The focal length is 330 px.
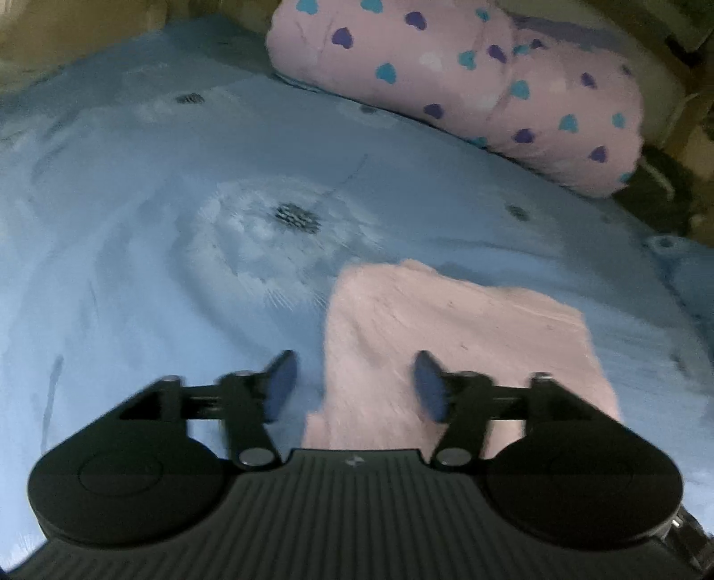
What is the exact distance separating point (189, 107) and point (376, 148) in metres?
0.318

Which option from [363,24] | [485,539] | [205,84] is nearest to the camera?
[485,539]

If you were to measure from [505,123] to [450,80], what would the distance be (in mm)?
136

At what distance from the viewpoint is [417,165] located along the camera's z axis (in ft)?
1.569

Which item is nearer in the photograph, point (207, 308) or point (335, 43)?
point (207, 308)

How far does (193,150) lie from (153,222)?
14.5 centimetres

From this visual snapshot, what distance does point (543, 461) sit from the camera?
0.055 metres

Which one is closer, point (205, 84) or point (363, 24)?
point (363, 24)

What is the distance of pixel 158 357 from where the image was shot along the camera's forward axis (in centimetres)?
18.2

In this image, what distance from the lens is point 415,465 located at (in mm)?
63

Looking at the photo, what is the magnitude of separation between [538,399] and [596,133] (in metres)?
0.694

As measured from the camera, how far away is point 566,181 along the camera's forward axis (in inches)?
24.47

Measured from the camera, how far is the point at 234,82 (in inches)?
22.58

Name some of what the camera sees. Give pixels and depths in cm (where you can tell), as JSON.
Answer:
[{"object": "blue bedsheet", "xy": [134, 250], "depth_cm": 23.1}, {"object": "pink knitted garment", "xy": [451, 339]}]

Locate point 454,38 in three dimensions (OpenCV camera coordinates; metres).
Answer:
(0.179, -0.449, 0.479)

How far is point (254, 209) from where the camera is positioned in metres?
0.301

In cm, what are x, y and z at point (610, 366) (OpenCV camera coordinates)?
(27.2, 9.3, 27.5)

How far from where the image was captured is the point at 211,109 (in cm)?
45.1
